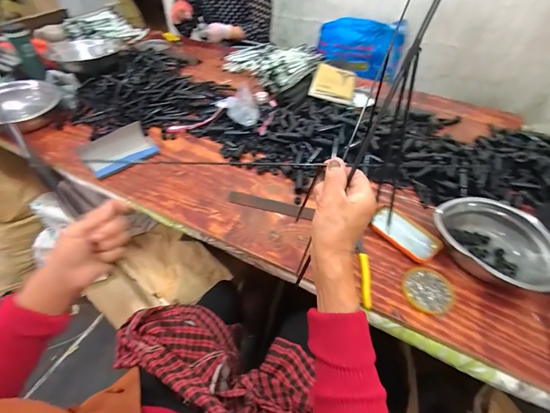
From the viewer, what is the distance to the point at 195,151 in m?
0.773

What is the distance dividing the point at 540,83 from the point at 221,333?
80.26 inches

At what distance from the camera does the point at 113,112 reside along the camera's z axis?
2.844 feet

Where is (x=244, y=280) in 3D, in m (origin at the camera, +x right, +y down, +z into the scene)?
(-0.135, 0.327, 1.242)

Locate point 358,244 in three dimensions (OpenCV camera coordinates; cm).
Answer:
(17.0, 7.8, 57.6)

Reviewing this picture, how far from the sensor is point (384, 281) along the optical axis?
1.752 ft

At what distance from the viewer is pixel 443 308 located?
0.498 m

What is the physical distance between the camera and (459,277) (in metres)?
0.538

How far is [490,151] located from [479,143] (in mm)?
106

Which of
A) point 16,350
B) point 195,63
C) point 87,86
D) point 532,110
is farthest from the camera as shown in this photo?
point 532,110

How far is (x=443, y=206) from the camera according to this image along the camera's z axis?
0.599 meters

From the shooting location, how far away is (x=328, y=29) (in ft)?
5.269

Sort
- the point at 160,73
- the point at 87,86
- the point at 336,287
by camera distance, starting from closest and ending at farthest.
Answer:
the point at 336,287 → the point at 87,86 → the point at 160,73

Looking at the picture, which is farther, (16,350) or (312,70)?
(312,70)

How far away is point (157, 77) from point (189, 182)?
55.9 centimetres

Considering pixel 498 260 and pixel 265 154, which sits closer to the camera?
pixel 498 260

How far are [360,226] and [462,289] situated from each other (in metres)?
0.366

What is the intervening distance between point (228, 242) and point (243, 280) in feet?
2.304

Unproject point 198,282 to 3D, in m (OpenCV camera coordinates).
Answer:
(-0.240, 0.237, 0.882)

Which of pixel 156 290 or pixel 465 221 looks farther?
pixel 156 290

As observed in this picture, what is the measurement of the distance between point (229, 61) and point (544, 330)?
1.198 m

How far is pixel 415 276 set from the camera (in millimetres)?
530

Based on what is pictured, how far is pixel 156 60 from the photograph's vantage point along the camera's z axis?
1168 mm
